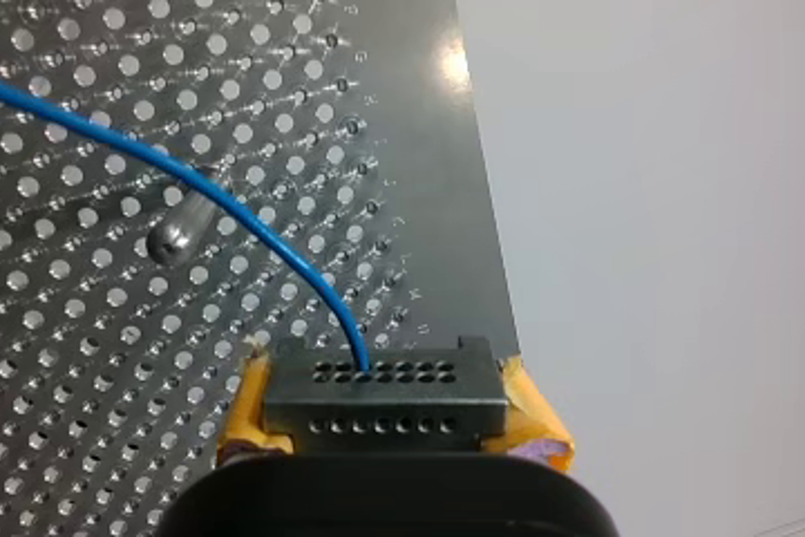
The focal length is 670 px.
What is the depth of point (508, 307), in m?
0.360
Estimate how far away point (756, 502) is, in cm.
43.8
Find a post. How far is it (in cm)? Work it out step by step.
Location: (180, 238)
Edge pixels: (164, 217), (198, 242)
Span in pixels = √((198 − 164)² + (242 − 217)²) = 42 px
Real span ≈ 1.1 cm
Distance from the camera = focal length × real span ÷ span in pixels = 670 × 1.1 ÷ 42 = 17.5 cm
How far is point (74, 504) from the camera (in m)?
0.354
